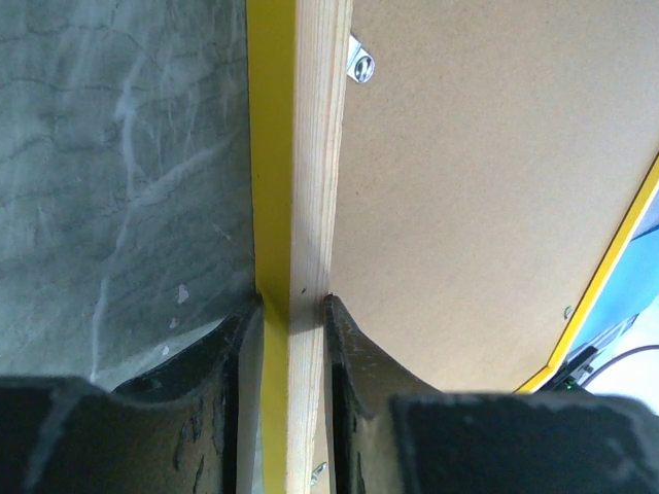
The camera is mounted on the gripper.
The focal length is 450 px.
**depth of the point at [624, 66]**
Depth: 21.7 cm.

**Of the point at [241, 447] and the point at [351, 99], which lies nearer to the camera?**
That would be the point at [241, 447].

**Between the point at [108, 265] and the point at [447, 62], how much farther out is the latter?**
Roughly 2.9 cm.

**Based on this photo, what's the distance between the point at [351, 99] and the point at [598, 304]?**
I'd say 49.3 cm.

